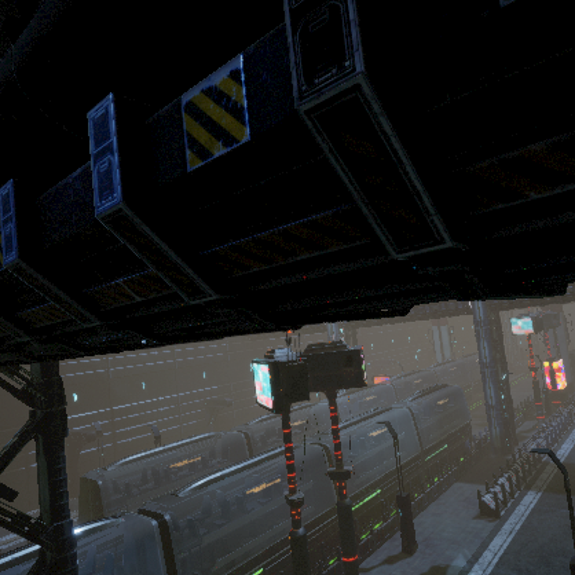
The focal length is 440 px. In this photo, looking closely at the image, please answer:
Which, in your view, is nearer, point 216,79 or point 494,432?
point 216,79

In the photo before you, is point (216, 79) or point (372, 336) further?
point (372, 336)

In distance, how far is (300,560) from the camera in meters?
13.4

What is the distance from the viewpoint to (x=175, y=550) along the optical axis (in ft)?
47.7

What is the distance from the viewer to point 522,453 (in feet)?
93.7

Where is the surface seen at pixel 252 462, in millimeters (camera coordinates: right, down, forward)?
(-1351, 7241, 18279)

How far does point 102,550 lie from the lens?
780 inches

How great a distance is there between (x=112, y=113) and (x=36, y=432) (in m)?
9.63

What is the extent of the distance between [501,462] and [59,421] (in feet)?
89.3

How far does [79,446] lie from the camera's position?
34.4 m

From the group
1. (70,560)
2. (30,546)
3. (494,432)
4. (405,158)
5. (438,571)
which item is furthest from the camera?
(494,432)

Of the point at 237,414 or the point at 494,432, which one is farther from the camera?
the point at 237,414

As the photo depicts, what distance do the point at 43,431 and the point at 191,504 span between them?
17.6 m

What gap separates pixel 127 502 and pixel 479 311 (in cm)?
2427

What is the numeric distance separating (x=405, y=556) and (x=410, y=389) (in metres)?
23.1

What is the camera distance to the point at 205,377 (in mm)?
44904

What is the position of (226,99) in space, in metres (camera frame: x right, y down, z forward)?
(-0.23, -0.73, 1.80)

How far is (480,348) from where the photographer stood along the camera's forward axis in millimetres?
29802

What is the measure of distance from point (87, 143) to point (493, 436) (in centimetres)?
3260

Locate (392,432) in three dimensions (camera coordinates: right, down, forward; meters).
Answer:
(4.76, 6.53, 19.09)

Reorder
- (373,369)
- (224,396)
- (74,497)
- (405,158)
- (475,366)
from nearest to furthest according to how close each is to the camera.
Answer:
(405,158) → (74,497) → (224,396) → (475,366) → (373,369)

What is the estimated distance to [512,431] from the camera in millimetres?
30512

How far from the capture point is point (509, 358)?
74124 mm
